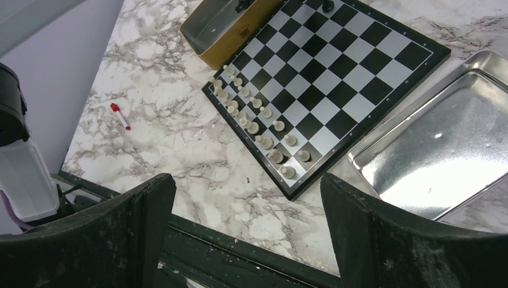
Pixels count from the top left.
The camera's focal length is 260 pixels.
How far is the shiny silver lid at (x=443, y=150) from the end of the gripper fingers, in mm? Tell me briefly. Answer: About 280 millimeters.
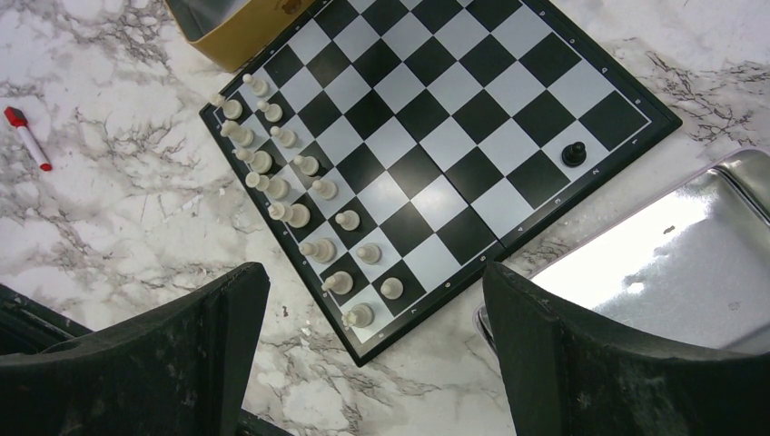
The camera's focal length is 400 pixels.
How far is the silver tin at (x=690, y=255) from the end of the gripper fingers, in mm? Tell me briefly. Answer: About 231 millimeters.
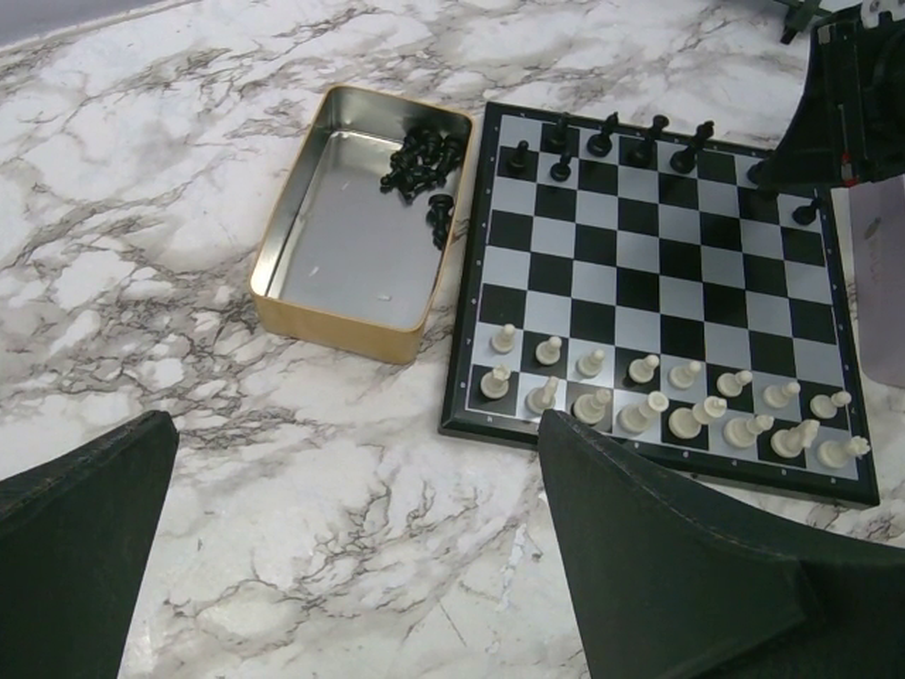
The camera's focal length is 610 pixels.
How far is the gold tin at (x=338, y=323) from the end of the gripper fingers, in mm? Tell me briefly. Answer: About 244 millimeters.
